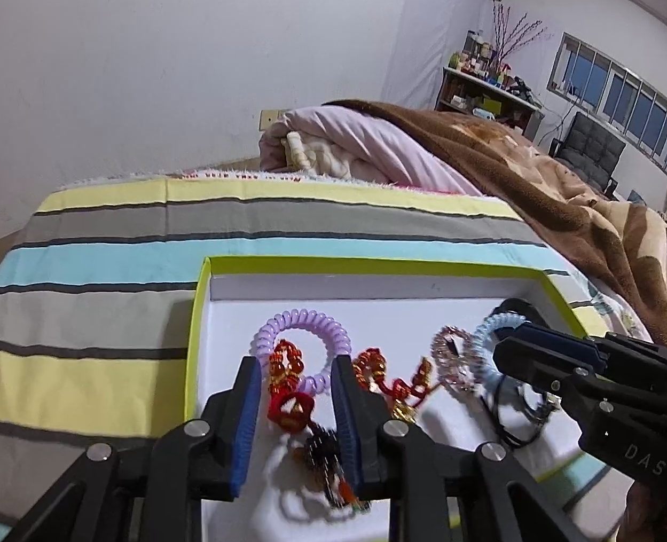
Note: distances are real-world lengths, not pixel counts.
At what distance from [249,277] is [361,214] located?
152 millimetres

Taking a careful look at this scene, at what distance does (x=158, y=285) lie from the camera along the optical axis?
0.189 m

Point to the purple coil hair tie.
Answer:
[299,321]

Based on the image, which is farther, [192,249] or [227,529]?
[192,249]

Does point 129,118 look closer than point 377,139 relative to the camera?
No

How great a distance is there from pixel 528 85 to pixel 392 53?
4.026 ft

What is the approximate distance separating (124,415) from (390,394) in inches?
5.24

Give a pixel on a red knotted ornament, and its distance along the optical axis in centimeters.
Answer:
(290, 397), 14.0 centimeters

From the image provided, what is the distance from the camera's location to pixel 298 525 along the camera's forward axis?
0.108m

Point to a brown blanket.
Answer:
(566, 202)

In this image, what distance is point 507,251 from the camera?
1.082 ft

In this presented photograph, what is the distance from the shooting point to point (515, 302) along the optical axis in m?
0.239

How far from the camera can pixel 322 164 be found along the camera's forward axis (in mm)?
580

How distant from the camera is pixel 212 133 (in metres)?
1.145

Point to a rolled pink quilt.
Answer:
(353, 149)

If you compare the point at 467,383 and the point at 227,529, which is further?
the point at 467,383

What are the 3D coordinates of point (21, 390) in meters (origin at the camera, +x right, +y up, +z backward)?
(-0.162, -0.063, -0.105)

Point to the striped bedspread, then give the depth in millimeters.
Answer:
[86, 298], 164 millimeters

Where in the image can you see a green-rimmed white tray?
(204, 282)

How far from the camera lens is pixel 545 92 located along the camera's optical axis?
5.980 feet

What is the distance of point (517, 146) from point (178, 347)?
1401mm

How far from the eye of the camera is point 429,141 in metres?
0.587

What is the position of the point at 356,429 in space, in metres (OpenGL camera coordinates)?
(0.007, -0.042, -0.080)
